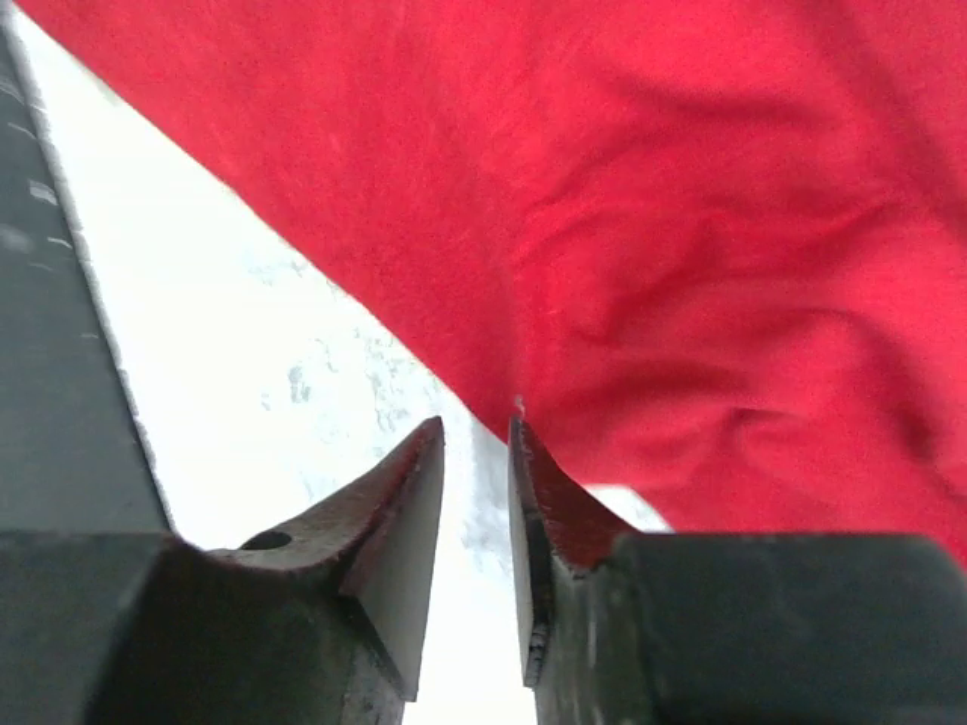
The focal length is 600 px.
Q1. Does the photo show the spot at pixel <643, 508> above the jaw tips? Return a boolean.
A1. false

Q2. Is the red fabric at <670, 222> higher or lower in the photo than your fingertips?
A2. higher

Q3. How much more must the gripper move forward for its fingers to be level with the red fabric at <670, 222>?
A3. ~4 centimetres

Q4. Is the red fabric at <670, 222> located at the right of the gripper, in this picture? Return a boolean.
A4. true

